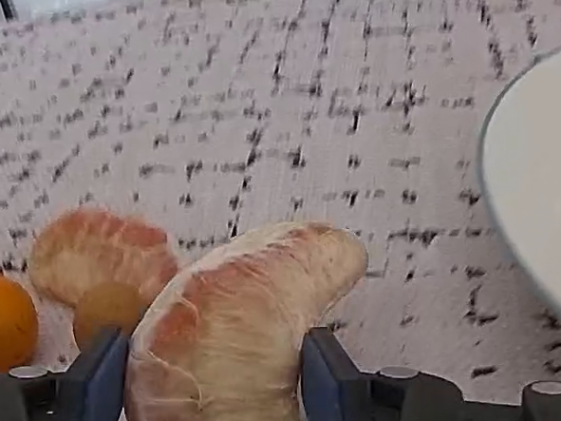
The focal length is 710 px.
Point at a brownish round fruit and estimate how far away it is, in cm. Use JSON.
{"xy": [116, 305], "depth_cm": 21.6}
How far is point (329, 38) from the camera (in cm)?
37.2
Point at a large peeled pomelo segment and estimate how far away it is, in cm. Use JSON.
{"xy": [211, 377], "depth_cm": 11.5}
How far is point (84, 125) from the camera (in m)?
0.356
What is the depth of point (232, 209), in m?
0.269
